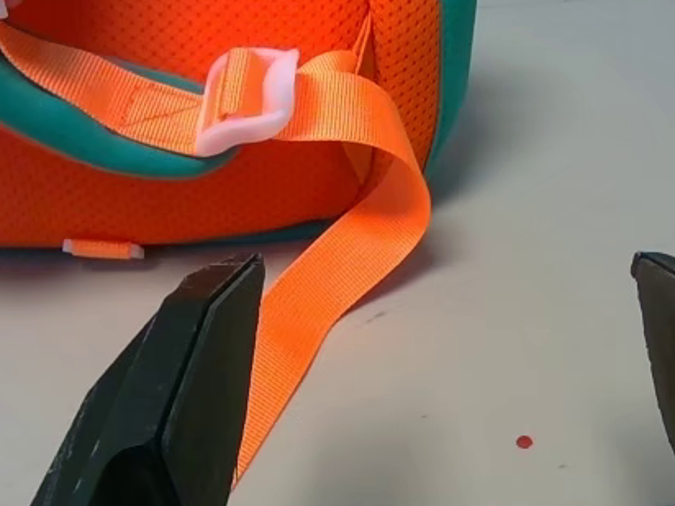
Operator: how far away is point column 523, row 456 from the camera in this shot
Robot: It's 17.8 cm away.
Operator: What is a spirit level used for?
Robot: Checking whether a surface is level
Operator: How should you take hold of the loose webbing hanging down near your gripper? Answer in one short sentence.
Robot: Pinch it flat between your fingers and pull gently so it doesn't twist or snag.
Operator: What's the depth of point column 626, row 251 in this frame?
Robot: Around 24.4 cm.
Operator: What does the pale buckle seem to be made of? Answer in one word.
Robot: Plastic
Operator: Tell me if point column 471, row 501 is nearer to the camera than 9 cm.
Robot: No
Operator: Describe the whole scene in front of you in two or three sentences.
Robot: An orange and teal fabric item that looks like a backpack rests on a pale, plain surface. An orange strap runs through a whitish buckle and curls down towards the dark gripper fingers at the edges of the view. There is a small red spot on the surface at the lower right.
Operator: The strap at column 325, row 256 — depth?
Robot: Its depth is about 22.8 cm.
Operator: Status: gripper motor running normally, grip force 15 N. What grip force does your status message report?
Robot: 15 N
